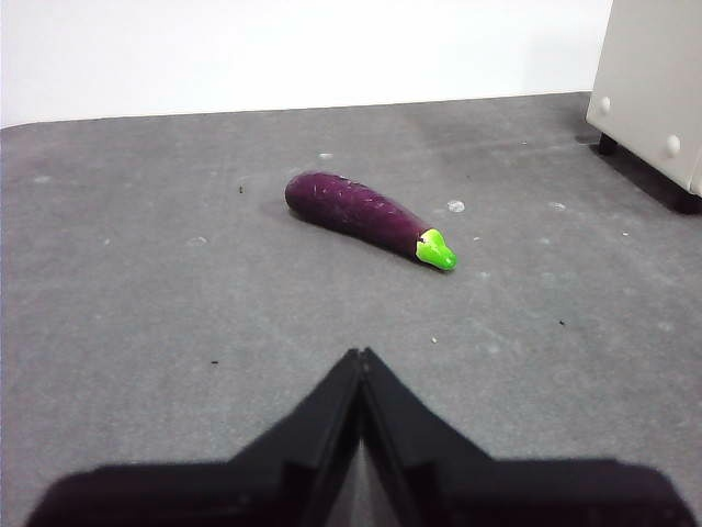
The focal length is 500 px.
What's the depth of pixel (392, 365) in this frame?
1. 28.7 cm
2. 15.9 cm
1.
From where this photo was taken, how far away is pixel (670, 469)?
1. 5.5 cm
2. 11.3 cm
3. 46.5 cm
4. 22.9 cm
4.
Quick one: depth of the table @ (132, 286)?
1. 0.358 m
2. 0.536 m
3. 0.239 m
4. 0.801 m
1.
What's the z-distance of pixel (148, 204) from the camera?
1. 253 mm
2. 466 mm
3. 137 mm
2.
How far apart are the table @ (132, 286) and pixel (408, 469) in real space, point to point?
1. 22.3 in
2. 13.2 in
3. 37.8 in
2.
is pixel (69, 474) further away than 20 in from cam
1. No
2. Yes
1.
